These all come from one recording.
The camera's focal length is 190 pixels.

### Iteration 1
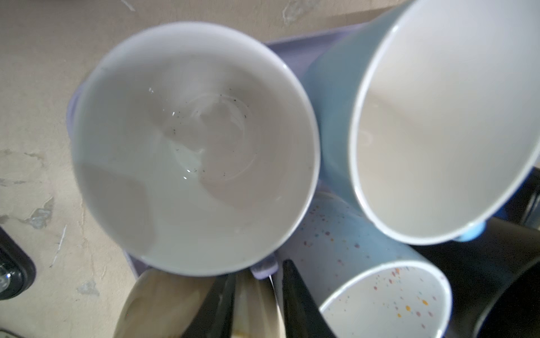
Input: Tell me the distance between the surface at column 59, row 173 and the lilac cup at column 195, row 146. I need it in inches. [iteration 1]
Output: Somewhere around 4.1 in.

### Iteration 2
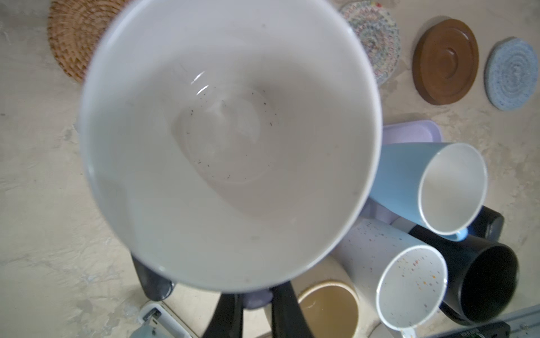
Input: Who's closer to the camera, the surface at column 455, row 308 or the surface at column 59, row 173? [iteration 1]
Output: The surface at column 455, row 308 is closer.
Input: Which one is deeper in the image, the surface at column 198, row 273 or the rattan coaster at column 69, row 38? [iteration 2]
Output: The rattan coaster at column 69, row 38 is the farther one.
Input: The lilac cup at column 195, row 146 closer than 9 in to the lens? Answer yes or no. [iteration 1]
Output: Yes
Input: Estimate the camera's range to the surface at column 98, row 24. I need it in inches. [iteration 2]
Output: The surface at column 98, row 24 sits about 7.6 in away.
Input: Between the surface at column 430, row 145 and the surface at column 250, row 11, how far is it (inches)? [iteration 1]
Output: Estimated: 5.5 in.
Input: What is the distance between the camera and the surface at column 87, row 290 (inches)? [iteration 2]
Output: About 8.8 in from the camera.
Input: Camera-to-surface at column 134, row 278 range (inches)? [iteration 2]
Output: Approximately 9.2 in.
